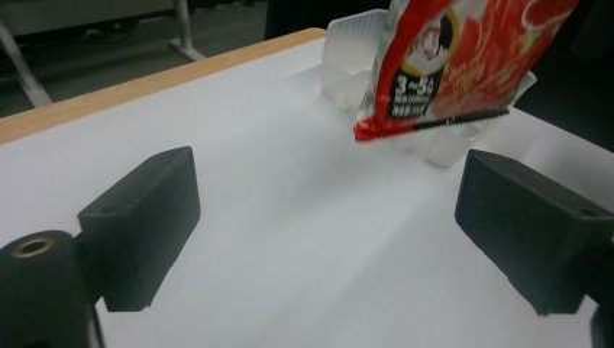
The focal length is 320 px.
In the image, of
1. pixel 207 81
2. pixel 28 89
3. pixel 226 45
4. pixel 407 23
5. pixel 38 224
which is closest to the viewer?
pixel 407 23

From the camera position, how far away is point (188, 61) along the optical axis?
1.73 m

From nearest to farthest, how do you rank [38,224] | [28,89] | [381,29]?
1. [38,224]
2. [381,29]
3. [28,89]

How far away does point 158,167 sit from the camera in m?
0.08

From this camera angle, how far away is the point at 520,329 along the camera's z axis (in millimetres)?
250

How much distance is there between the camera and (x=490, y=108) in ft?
0.80

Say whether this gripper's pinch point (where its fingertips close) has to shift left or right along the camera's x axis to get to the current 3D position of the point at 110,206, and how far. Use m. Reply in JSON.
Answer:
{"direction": "left", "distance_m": 0.045}

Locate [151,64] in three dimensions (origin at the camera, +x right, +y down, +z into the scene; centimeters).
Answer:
(-82.9, -58.3, 166.1)

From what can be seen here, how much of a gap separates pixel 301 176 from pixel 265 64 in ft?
0.80

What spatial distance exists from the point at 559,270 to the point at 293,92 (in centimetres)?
41.5

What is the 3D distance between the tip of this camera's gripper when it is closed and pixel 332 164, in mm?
249

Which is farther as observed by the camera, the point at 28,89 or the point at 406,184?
the point at 28,89

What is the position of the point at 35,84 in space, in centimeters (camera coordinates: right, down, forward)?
(-117.7, -38.7, 135.1)

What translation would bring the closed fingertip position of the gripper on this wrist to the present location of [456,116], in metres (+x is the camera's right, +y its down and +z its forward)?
(0.107, -0.038, 0.127)

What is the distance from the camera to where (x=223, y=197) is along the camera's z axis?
30.2 cm

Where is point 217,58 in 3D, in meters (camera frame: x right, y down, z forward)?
(-0.148, -0.192, 0.520)

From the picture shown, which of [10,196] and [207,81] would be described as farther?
[207,81]

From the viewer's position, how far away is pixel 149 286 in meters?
0.07

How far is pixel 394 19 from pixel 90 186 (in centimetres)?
29.2

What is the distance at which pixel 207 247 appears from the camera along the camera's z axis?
263 millimetres

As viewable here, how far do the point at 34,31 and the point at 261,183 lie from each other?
1.56 m

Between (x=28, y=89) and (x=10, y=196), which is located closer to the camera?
(x=10, y=196)

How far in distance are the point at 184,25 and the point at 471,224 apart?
6.159 feet

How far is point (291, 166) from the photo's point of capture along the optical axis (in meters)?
0.34

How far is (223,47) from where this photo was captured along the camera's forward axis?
1.89 m

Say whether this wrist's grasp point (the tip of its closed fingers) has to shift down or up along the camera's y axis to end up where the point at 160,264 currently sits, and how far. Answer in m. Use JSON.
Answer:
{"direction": "down", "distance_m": 0.027}
